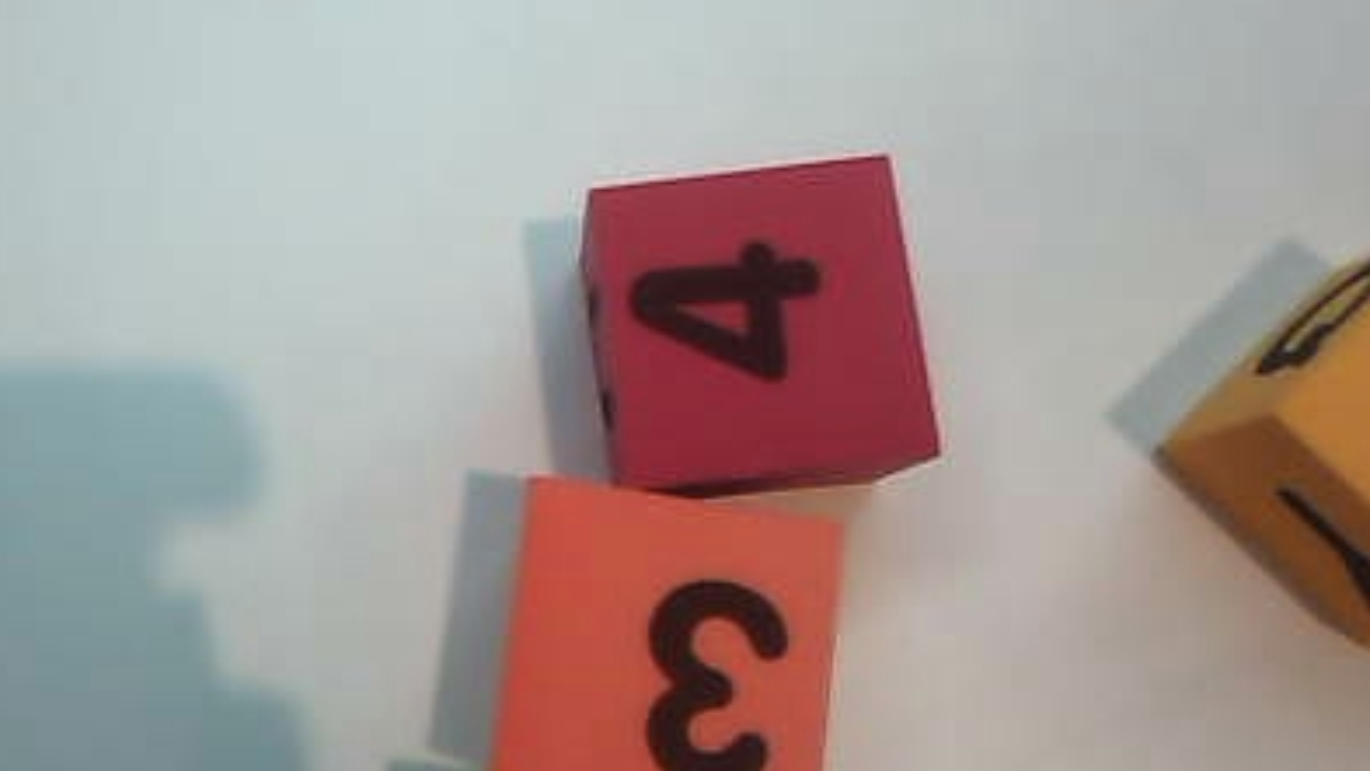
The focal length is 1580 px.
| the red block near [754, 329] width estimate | 5.1 centimetres |
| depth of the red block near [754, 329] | 25.5 centimetres |
